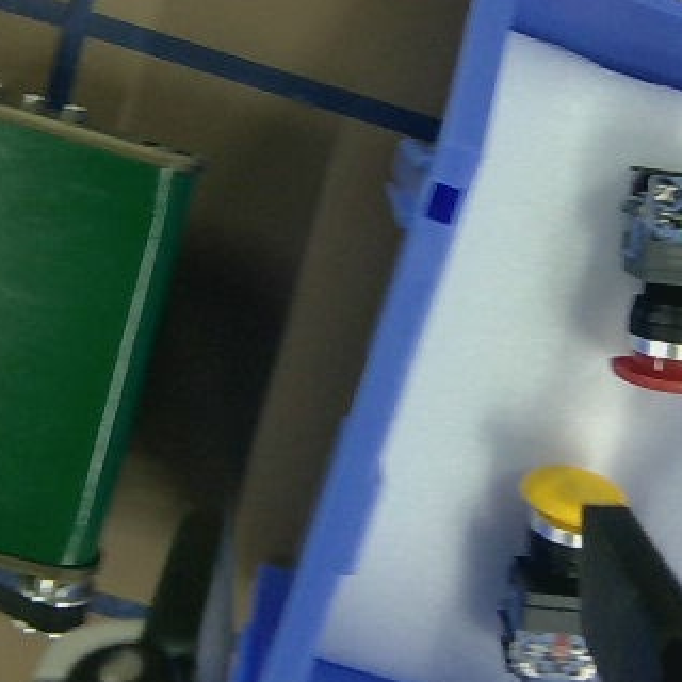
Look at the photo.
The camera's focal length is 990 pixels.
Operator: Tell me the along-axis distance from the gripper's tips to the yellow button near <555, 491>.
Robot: 20.0 cm
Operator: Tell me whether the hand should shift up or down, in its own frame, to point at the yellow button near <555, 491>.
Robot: Down
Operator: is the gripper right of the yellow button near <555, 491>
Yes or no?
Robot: No
